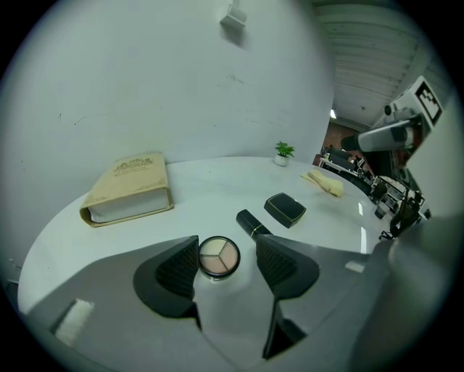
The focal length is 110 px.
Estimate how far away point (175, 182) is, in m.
0.261
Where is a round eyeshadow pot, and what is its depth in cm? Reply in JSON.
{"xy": [220, 255], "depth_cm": 9.0}
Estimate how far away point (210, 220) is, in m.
0.174
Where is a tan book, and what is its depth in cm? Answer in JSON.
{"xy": [133, 189], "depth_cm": 14.2}
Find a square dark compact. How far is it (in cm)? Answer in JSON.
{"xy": [280, 205], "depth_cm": 19.1}
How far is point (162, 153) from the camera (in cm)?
32.1
